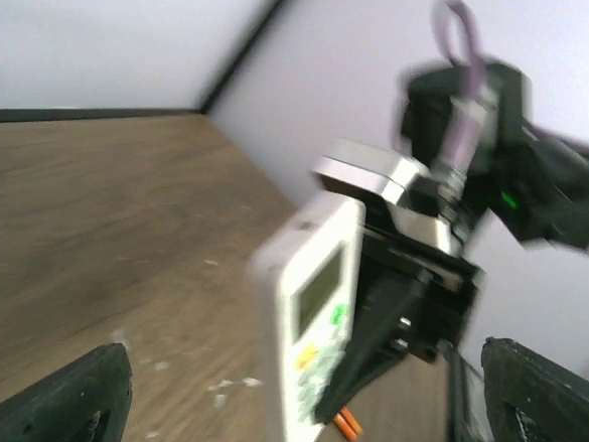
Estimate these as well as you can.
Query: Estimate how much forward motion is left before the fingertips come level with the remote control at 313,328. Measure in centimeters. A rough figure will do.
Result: about 4 centimeters
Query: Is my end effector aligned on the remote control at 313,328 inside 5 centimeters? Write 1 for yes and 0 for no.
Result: 1
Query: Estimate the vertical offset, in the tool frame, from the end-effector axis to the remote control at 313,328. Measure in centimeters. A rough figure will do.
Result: down 3 centimeters
